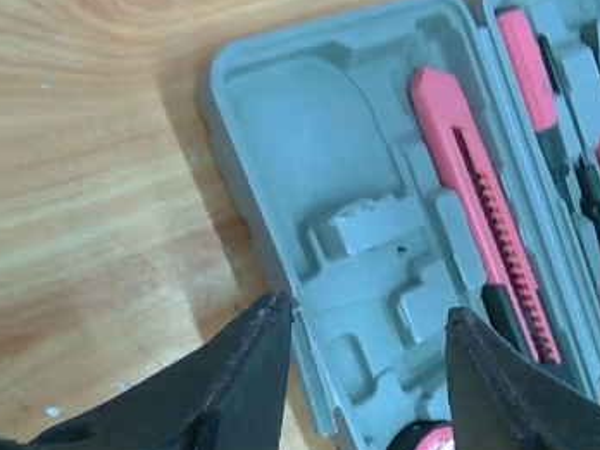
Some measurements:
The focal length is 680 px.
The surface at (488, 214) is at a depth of 27.5 cm.
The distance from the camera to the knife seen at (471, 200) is 26.8 cm.
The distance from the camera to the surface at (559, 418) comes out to 8.1 cm.
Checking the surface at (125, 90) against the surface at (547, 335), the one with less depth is the surface at (125, 90).
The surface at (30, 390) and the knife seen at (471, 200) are 17.1 cm apart.
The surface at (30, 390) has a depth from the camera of 20.0 cm.
